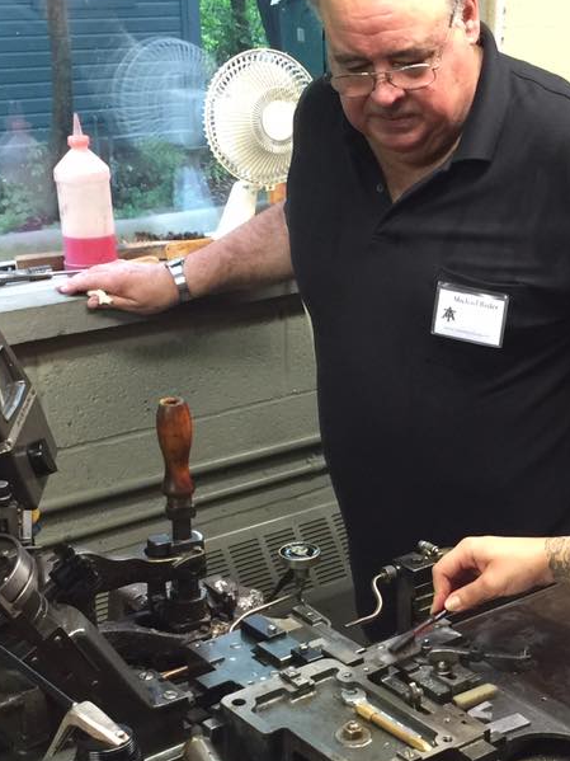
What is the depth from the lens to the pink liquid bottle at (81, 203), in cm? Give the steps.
Edge pixels: (73, 115), (92, 267)
Real size parallel to the image plane ~ 32.6 cm
Apparent size = sqrt((92 - 73)**2 + (267 - 115)**2) = 153 px
Focal length ~ 1210 px
Distance from the camera = focal length * real size / apparent size = 1210 * 32.6 / 153 = 257.8 cm
